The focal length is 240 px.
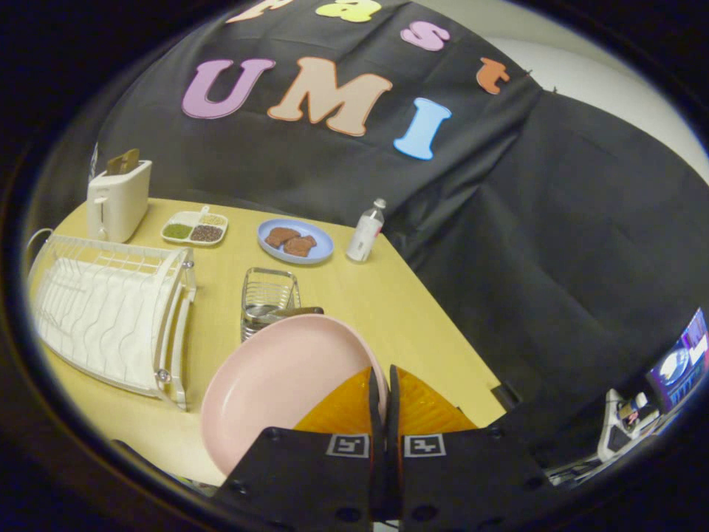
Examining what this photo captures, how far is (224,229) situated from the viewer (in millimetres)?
564

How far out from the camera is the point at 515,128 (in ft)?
2.436

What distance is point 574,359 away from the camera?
1.645 feet

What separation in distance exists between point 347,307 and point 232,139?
2.355 feet

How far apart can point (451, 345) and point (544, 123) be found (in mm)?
1139

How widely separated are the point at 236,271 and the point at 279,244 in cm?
16.1

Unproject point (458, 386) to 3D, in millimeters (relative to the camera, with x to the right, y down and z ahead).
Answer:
(197, 271, 387)

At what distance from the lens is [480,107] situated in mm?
700

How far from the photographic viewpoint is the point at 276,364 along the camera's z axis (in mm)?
203

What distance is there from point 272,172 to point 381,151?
39.4 cm

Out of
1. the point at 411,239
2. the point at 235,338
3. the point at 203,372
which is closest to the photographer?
the point at 203,372

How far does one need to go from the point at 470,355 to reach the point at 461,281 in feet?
1.879

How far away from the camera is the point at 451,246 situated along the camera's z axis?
105.5cm

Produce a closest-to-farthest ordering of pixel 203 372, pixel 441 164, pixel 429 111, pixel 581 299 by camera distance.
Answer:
pixel 203 372 → pixel 581 299 → pixel 429 111 → pixel 441 164

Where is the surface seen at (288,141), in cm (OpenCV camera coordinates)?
(-23.4, -47.4, 68.7)

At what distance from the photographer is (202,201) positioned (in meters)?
0.729

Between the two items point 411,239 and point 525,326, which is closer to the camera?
point 525,326

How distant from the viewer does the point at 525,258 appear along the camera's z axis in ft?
2.453

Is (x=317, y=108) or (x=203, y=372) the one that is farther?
(x=317, y=108)

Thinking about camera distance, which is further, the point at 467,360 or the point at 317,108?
the point at 317,108

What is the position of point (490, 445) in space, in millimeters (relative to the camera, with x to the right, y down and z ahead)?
(40, 65, 45)

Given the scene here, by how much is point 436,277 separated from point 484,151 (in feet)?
2.376

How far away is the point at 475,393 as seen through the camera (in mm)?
373
